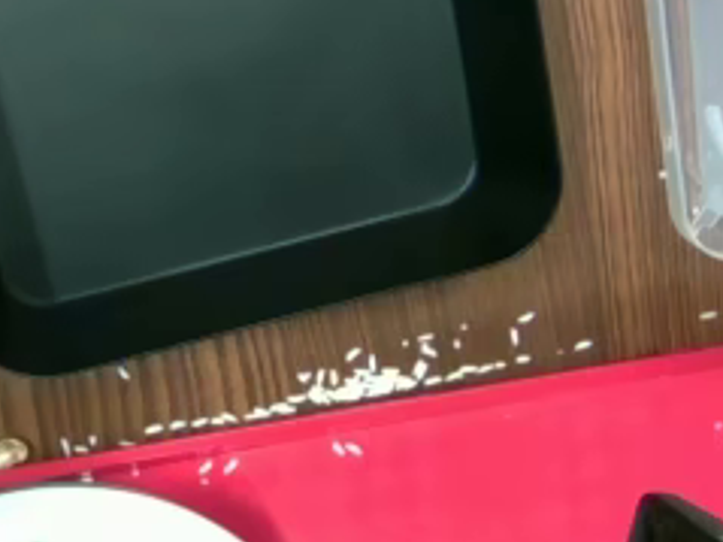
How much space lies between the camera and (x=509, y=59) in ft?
1.11

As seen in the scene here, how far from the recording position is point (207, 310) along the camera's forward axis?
0.33 metres

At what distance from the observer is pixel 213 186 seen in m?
0.33

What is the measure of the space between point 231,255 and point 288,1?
0.285 feet

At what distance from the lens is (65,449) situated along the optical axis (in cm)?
33.8

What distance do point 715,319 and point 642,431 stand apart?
0.161 ft

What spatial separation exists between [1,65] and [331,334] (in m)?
0.15

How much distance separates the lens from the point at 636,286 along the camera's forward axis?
38.3 centimetres

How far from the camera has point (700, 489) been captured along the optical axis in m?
0.41

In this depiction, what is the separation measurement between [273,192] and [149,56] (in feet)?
0.20

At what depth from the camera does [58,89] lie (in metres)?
0.30

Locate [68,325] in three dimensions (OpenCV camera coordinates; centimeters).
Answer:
(-9.9, 1.9, 32.2)

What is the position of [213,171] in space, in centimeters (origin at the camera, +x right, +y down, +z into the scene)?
(-4.9, -3.3, 32.4)

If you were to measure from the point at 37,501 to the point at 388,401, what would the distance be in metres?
0.13

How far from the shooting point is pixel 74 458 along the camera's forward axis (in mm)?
338

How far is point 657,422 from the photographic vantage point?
399mm

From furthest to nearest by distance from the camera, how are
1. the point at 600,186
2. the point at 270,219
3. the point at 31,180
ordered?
the point at 600,186 > the point at 270,219 > the point at 31,180

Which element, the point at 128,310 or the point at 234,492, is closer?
the point at 128,310

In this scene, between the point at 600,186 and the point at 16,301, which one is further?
the point at 600,186

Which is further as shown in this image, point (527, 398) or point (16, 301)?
point (527, 398)

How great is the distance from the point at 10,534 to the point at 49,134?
0.14 meters

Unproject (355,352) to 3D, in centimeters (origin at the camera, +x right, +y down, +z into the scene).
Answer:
(-0.4, 2.9, 35.9)

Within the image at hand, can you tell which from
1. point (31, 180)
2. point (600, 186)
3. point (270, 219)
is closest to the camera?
point (31, 180)
